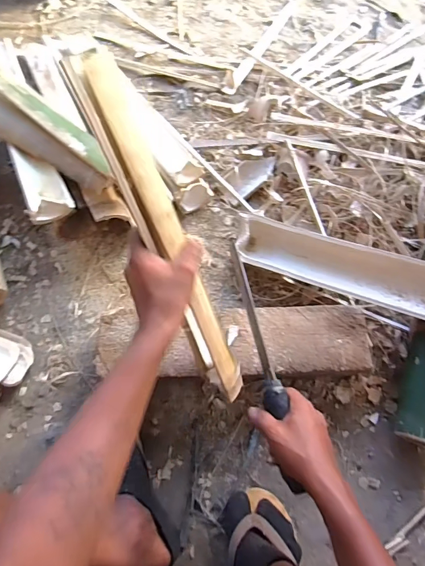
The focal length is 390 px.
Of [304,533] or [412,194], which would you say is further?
[412,194]

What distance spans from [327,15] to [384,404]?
1.05m

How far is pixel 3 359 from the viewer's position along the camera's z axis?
704 millimetres

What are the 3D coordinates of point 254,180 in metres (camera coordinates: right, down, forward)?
(0.092, -0.228, 0.822)

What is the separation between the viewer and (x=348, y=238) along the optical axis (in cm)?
77.5

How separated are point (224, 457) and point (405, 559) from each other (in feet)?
0.98

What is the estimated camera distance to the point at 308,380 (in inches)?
28.51

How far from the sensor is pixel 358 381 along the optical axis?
725mm

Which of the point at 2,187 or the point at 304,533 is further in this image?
the point at 2,187

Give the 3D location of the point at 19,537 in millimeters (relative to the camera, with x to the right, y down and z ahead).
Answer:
(-137, 177, 324)

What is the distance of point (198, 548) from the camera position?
2.160 feet

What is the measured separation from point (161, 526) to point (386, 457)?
37.0 centimetres

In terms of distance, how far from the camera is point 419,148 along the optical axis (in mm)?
788

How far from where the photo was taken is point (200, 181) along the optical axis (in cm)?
81.9

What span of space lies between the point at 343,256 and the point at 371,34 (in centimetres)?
73.7

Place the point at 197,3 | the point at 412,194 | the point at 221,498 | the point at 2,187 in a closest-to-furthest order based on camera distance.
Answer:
the point at 221,498
the point at 412,194
the point at 2,187
the point at 197,3

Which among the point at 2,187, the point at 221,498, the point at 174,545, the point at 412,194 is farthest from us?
the point at 2,187

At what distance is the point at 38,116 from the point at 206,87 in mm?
425

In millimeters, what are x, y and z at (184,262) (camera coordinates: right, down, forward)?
(-30, -28, 447)

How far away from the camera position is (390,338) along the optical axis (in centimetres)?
74.1

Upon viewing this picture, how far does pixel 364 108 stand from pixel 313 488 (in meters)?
0.75

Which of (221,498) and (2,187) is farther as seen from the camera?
(2,187)

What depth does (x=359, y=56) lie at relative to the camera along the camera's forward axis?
3.102 feet
